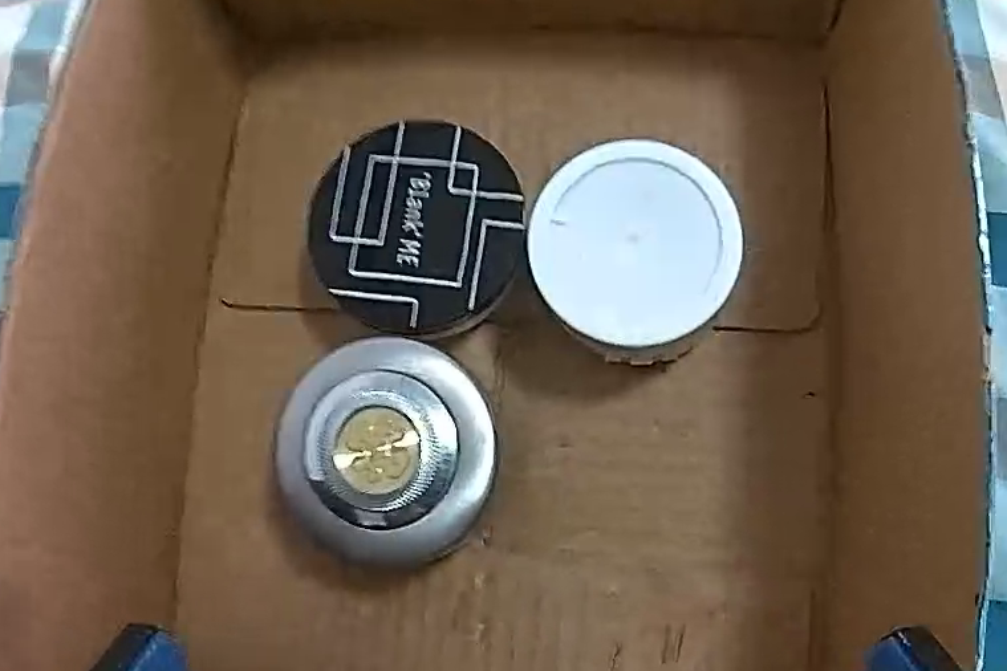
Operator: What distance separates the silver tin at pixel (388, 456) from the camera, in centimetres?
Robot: Its depth is about 23.9 centimetres.
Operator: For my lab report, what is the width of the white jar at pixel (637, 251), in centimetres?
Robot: Approximately 6.9 centimetres.
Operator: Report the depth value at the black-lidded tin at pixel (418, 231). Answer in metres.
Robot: Roughly 0.273 metres.
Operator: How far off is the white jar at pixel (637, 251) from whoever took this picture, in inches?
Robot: I'd estimate 10.0 inches.
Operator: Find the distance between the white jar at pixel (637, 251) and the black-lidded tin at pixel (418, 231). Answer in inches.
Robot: About 2.9 inches.
